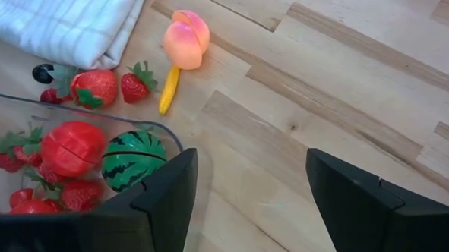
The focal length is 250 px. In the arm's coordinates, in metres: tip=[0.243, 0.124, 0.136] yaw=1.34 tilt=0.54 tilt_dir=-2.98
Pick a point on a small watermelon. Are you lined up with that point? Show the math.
Small watermelon: at (135, 154)
Spot straight below the gripper: (279, 154)
Gap right in the image ≈ -0.122 m
Gap up in the image ≈ -0.001 m
Image right, in the arm's axes = (cos(yaw), sin(yaw)) = (cos(1.34), sin(1.34)) = (0.229, 0.973)
Image up, in the arm's axes = (-sin(yaw), cos(yaw)) = (-0.973, 0.229)
Move = gap right * image right + gap up * image up = -0.122 * (0.229, 0.973) + (-0.001) * (-0.973, 0.229) = (-0.027, -0.119) m
New position = tip + move = (0.243, 0.124) + (-0.027, -0.119) = (0.216, 0.005) m
Distance to move = sqrt((-0.027)^2 + (-0.119)^2) = 0.122 m
Lined up (within 0.02 m)? 0.122 >= 0.02, so no
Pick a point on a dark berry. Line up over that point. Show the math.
Dark berry: at (41, 70)
Spot straight below the gripper: (279, 154)
Gap right in the image ≈ -0.286 m
Gap up in the image ≈ 0.099 m
Image right, in the arm's axes = (cos(yaw), sin(yaw)) = (cos(1.34), sin(1.34)) = (0.229, 0.973)
Image up, in the arm's axes = (-sin(yaw), cos(yaw)) = (-0.973, 0.229)
Move = gap right * image right + gap up * image up = -0.286 * (0.229, 0.973) + 0.099 * (-0.973, 0.229) = (-0.162, -0.256) m
New position = tip + move = (0.243, 0.124) + (-0.162, -0.256) = (0.081, -0.132) m
Distance to move = sqrt((-0.162)^2 + (-0.256)^2) = 0.303 m
Lined up before the move (within 0.02 m)? 0.303 >= 0.02, so no
